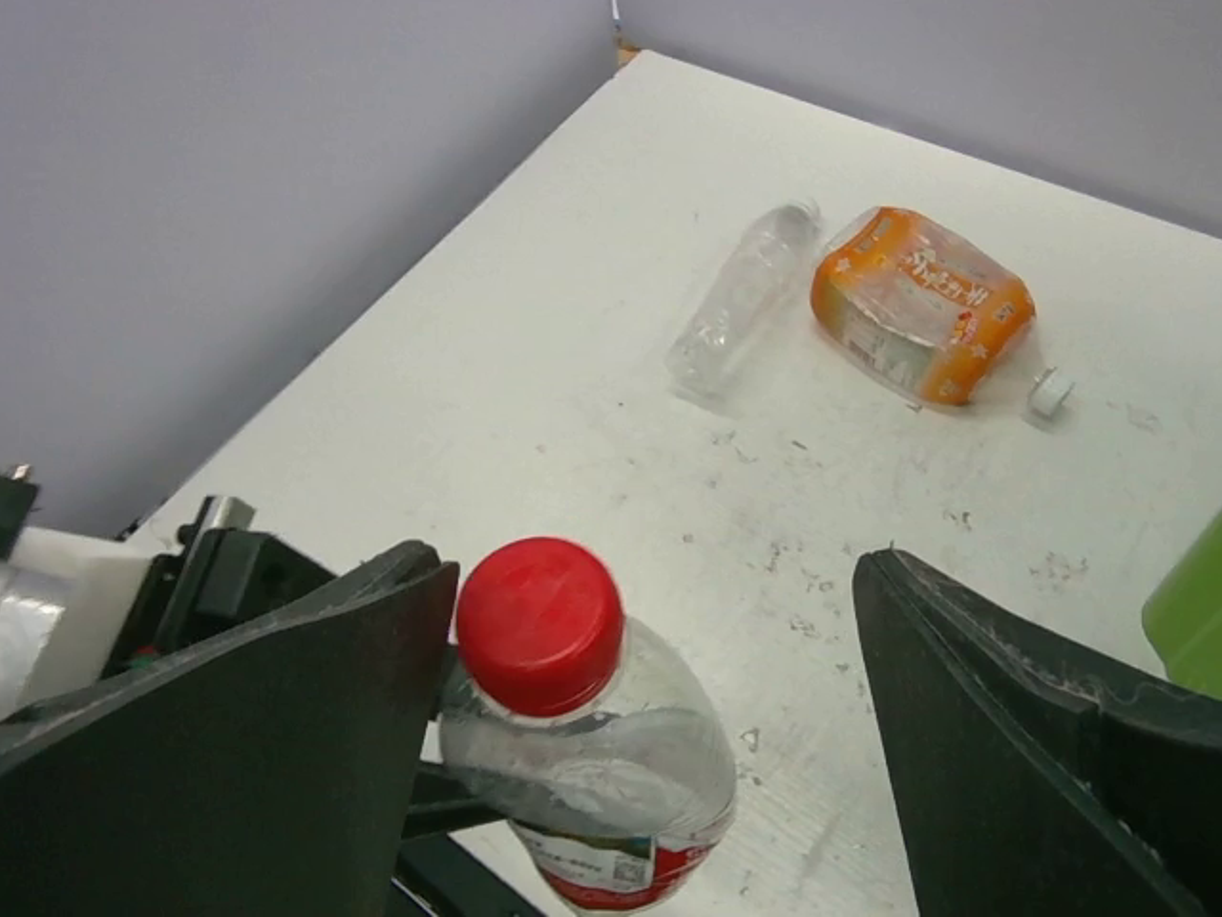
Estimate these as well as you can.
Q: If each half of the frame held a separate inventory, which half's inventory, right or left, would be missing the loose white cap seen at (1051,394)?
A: left
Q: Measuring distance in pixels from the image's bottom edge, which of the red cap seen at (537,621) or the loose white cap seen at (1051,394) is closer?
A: the red cap
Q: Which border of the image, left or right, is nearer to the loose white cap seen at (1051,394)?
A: right
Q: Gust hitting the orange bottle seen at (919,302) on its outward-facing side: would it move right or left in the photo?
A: left
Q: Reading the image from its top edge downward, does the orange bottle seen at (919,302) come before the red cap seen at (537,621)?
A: yes
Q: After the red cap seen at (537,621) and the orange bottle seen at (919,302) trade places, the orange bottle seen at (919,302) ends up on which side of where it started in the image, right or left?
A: left
